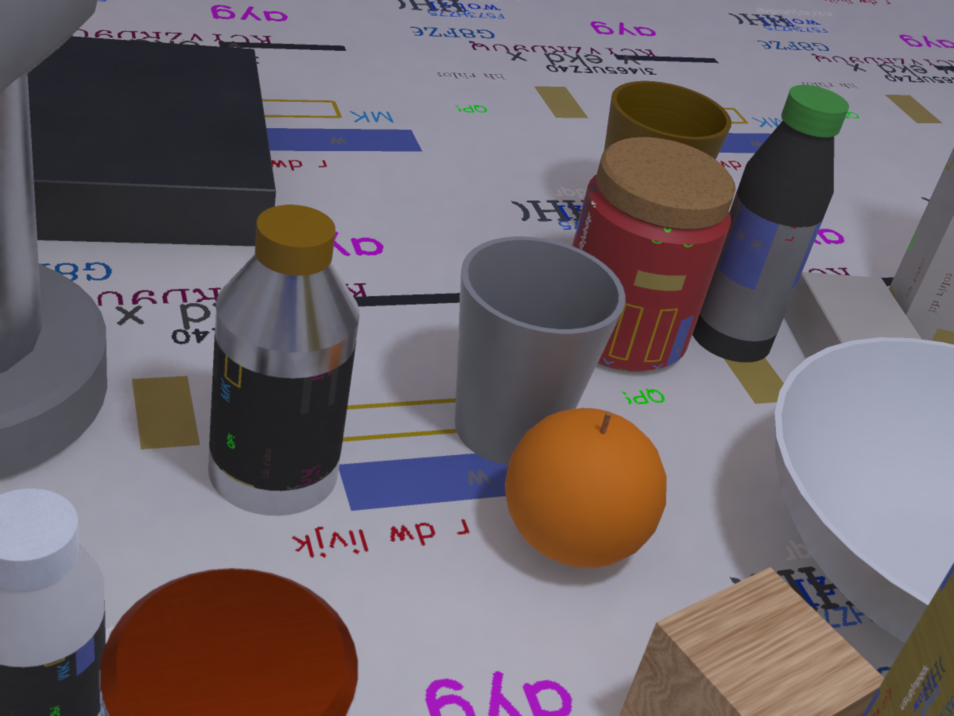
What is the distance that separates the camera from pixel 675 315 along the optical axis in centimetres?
62.1

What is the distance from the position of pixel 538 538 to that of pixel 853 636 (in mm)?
146

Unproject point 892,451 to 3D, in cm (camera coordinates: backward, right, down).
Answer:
(-60.2, 20.6, 4.6)

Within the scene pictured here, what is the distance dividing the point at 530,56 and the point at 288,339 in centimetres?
54.6

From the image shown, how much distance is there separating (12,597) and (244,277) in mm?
157

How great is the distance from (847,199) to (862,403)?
0.29 metres

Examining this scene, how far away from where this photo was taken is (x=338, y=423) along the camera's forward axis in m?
0.51

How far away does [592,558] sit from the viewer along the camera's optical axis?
50.0 cm

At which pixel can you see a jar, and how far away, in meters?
(656, 243), 0.590 meters

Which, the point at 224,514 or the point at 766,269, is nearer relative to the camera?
the point at 224,514

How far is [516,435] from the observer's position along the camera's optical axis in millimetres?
557

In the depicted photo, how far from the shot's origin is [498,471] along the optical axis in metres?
0.57

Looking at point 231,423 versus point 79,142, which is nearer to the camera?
point 231,423

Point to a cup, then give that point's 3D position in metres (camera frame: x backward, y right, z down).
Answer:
(521, 356), at (-0.522, 0.019, -0.001)

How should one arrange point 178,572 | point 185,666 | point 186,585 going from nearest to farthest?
point 185,666, point 186,585, point 178,572

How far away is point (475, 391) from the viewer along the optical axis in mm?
551

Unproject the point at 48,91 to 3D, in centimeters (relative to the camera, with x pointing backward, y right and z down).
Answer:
(-70.0, -24.7, -15.3)

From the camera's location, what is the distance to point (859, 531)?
0.57 metres

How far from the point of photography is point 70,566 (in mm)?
371
